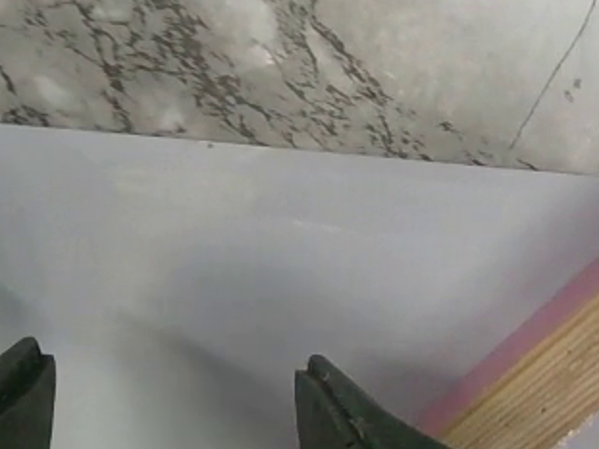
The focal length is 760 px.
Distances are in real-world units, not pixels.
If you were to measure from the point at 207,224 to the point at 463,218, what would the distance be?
0.06 metres

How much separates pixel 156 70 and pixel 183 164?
0.02 meters

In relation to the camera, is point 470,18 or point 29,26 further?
point 29,26

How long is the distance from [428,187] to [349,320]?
3.2cm

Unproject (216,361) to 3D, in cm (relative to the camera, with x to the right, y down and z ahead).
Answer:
(-1.9, 3.2, 17.2)

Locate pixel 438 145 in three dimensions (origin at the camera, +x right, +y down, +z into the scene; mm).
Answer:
(27, -16, 157)

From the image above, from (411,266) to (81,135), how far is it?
0.08 metres

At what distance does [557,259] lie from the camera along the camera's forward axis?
15.4 cm

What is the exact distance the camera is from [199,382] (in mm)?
174

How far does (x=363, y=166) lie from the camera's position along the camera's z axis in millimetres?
160

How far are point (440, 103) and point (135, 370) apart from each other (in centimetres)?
9.1

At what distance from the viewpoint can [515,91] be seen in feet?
0.50

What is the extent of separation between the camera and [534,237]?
0.15m

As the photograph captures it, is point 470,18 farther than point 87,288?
No

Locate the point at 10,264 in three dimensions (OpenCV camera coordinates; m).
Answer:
(-0.072, 0.010, 0.182)

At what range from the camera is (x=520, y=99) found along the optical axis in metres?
0.15

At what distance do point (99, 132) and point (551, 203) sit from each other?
3.86 inches

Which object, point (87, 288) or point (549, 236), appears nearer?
point (549, 236)

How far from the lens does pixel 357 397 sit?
0.12m

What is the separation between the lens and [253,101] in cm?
16.4

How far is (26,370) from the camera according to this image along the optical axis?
0.13 metres
